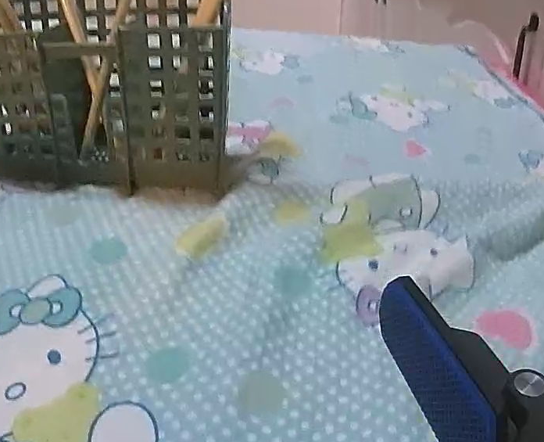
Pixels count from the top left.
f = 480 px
<question>Estimate the camera's range to the surface at (191,282).</question>
<answer>approximately 23.2 cm</answer>
<question>Estimate the camera's range to the surface at (203,174).</question>
<answer>approximately 29.7 cm</answer>
<question>Estimate the camera's range to the surface at (230,289).</question>
<answer>approximately 23.1 cm</answer>
<question>Estimate the camera's range to the surface at (11,388).</question>
<answer>approximately 16.7 cm</answer>
